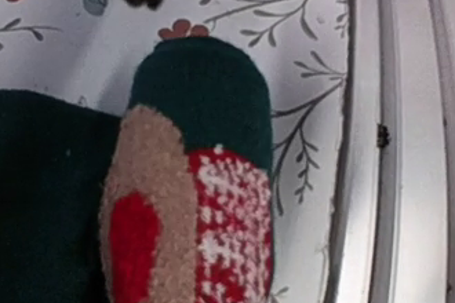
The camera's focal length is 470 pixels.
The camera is 115 millimeters above the table.
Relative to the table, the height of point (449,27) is 0 millimeters.
